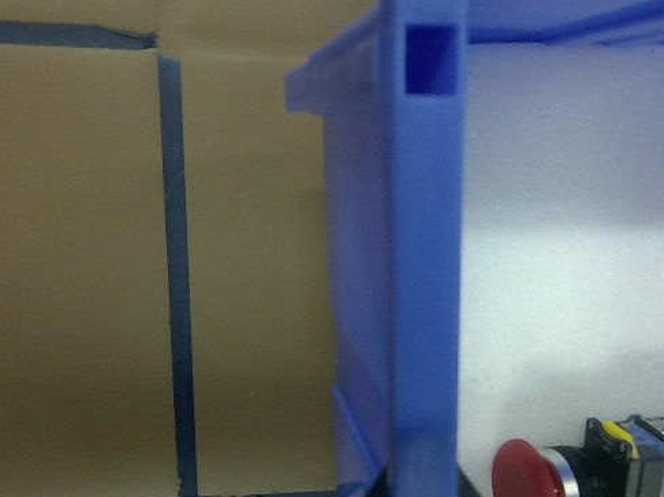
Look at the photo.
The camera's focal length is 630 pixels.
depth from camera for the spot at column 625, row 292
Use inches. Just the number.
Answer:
11.0
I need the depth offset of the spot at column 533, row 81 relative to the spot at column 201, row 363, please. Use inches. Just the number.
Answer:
-3.1
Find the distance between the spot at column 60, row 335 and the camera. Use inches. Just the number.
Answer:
12.7
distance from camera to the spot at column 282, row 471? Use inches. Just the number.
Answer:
13.6
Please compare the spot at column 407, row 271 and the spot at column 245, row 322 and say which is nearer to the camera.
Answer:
spot at column 407, row 271
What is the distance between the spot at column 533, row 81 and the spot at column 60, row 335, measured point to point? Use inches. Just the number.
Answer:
9.9
